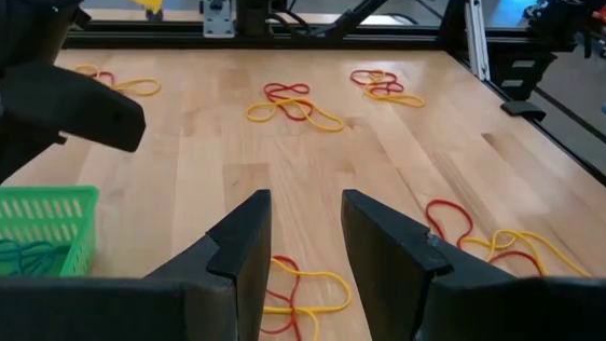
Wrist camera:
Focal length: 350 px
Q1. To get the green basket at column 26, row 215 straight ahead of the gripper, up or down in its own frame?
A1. down

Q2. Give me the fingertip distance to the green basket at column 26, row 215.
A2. 25.2 centimetres

